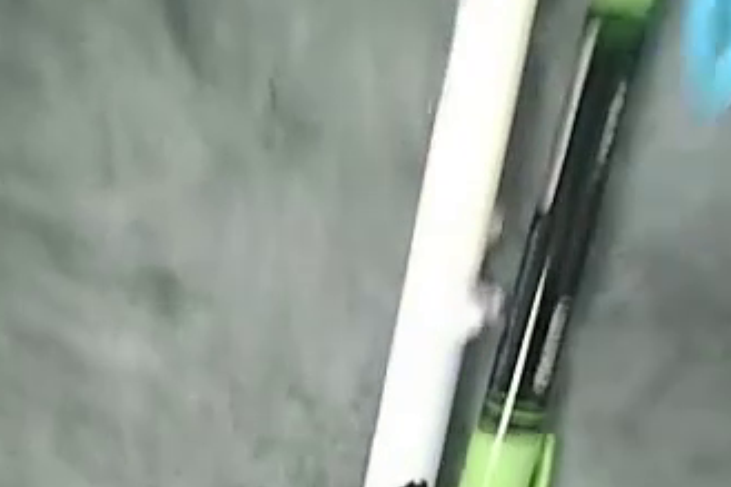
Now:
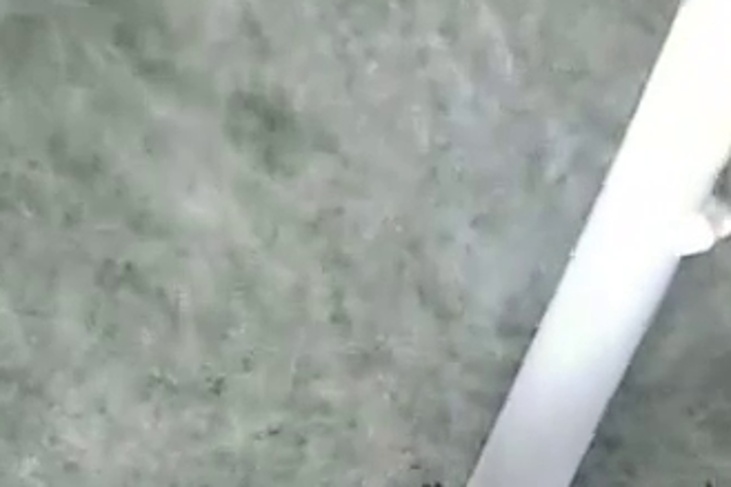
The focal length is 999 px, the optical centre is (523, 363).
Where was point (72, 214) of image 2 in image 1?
[33, 376]
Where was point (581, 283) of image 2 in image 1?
[397, 367]
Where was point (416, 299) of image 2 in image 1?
[289, 398]
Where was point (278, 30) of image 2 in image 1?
[160, 229]
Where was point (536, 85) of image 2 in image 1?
[344, 236]
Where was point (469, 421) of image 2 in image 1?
[345, 476]
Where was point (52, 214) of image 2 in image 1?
[19, 378]
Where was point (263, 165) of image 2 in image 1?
[164, 322]
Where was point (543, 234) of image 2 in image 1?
[370, 337]
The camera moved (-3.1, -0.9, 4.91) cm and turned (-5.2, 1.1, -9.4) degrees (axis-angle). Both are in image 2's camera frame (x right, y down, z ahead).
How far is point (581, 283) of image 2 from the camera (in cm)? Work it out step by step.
Same point in image 1: (397, 367)
Lens distortion: small
Corrected for the turn = (397, 367) rotated by (5.2, -1.1, 9.4) degrees = (385, 254)
Shift in x = 385 - 581 = -196 px
Pixels from centre = 385 - 523 = -138 px
Depth = (focal length · move right - pixels from centre · move ahead) / shift = (999 · (-3.1) - (-138) · 4.91) / (-196) = (-3096.9 - (-677.58)) / (-196) = -2419.32 / (-196) = 12.3 cm
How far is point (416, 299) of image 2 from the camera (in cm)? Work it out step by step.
Same point in image 1: (289, 398)
Lens distortion: small
Corrected for the turn = (289, 398) rotated by (5.2, -1.1, 9.4) degrees = (273, 267)
Shift in x = 273 - 416 = -143 px
Pixels from centre = 273 - 523 = -250 px
Depth = (focal length · move right - pixels from centre · move ahead) / shift = (999 · (-3.1) - (-250) · 4.91) / (-143) = (-3096.9 - (-1227.5)) / (-143) = -1869.4 / (-143) = 13.1 cm
